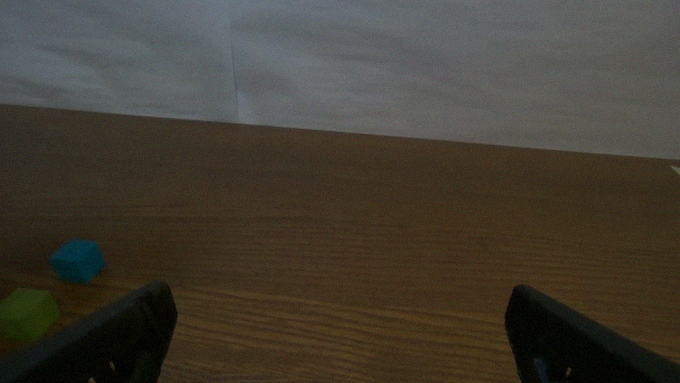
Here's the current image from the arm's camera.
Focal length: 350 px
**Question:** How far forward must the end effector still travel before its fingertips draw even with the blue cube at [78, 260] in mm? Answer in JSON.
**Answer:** {"estimate_mm": 163}

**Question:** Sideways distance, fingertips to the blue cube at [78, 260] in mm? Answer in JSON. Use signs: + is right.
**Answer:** {"right_mm": -233}

